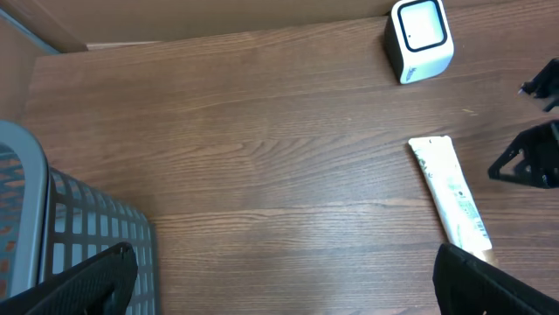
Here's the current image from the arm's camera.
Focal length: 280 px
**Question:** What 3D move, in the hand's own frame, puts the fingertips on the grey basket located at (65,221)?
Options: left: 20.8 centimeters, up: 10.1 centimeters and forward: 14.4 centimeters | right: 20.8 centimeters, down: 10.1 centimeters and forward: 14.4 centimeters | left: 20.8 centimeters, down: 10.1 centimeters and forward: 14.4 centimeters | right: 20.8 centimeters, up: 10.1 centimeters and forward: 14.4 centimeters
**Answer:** left: 20.8 centimeters, down: 10.1 centimeters and forward: 14.4 centimeters

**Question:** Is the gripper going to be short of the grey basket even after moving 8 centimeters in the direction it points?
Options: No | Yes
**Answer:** Yes

